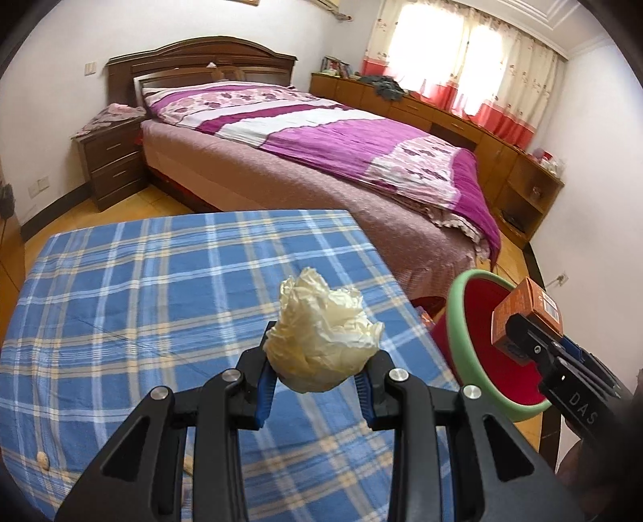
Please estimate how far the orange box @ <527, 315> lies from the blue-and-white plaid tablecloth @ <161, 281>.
0.351 meters.
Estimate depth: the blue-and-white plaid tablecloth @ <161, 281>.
0.247 meters.
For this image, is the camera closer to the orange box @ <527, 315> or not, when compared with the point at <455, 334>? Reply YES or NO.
YES.
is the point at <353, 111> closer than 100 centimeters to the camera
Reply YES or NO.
NO.
